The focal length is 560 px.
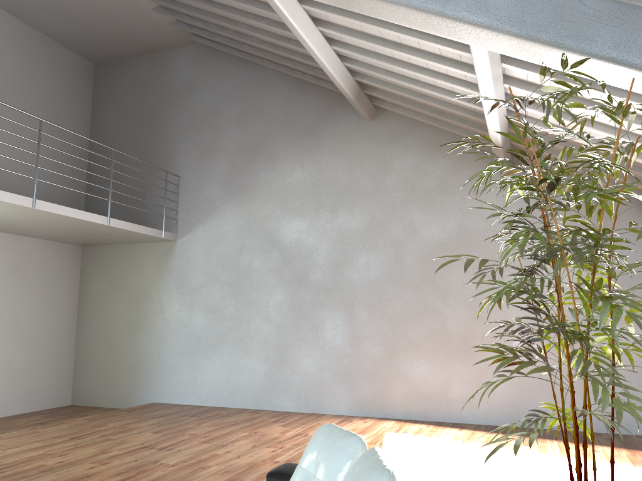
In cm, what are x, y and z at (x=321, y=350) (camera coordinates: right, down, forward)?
(1, 153, 773)

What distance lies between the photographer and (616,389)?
6.42 metres

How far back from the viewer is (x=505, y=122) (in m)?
5.73

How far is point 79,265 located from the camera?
9417mm

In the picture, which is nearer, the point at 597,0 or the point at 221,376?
the point at 597,0

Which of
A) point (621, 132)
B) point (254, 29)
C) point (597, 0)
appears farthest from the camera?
point (254, 29)

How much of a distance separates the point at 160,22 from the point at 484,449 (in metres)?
7.43

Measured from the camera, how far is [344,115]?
319 inches

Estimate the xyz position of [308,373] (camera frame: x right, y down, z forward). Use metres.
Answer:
(-0.17, 1.86, 7.75)

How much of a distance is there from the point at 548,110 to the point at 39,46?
8649 millimetres

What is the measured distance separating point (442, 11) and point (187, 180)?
21.3ft

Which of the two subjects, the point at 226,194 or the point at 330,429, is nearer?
the point at 330,429

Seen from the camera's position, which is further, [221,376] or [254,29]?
[221,376]

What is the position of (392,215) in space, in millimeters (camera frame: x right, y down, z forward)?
(978, -349, 7645)

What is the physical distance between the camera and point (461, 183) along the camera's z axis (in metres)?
7.37

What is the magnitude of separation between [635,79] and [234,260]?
6413 mm

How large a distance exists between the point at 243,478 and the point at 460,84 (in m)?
4.14

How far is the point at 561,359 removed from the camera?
104 inches

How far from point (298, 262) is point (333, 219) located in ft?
2.62

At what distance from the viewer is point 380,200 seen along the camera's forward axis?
7729mm

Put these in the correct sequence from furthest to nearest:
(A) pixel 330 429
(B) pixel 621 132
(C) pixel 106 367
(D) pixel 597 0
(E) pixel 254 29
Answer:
(C) pixel 106 367, (E) pixel 254 29, (B) pixel 621 132, (D) pixel 597 0, (A) pixel 330 429

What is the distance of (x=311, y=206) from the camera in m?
8.08

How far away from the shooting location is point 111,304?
9.09m
